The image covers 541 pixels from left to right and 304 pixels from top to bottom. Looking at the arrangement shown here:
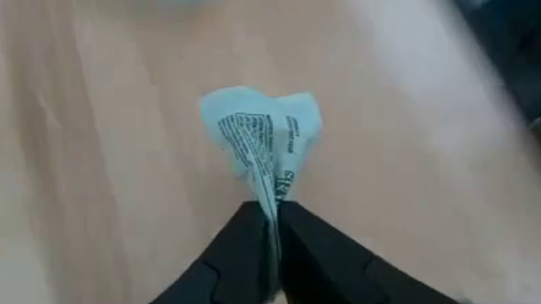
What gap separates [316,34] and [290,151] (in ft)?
0.25

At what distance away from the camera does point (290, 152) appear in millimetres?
116

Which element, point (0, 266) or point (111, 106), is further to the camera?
point (111, 106)

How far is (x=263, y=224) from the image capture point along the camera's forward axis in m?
0.09

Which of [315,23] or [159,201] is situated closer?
[159,201]

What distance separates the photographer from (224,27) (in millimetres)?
166

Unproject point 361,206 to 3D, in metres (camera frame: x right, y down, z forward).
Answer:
(0.030, 0.018, 0.152)

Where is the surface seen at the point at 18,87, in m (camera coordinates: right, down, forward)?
(-0.083, -0.021, 0.136)

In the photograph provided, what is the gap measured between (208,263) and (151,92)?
9.0 centimetres

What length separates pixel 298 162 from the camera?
11.8 centimetres

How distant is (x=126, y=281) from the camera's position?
0.12 m

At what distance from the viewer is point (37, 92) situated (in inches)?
5.40

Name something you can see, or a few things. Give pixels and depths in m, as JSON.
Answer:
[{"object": "Stevia packet", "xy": [262, 135], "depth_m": 0.113}]

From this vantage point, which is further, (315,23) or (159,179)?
(315,23)

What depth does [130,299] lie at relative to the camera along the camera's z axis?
0.400 ft

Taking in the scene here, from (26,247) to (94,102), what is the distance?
5.0cm

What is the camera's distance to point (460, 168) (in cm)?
16.8

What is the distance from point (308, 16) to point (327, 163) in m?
0.06
